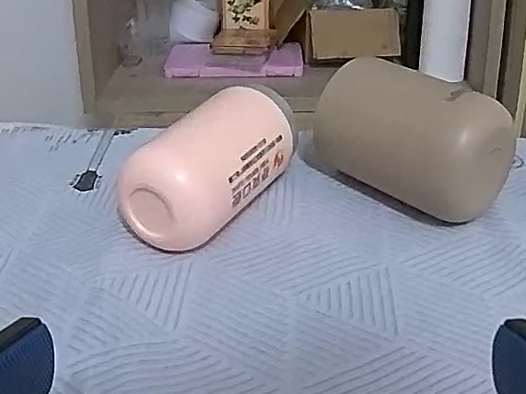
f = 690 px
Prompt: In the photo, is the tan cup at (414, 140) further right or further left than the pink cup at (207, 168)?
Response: Right

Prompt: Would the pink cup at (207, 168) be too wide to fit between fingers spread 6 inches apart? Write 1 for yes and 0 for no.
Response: 0

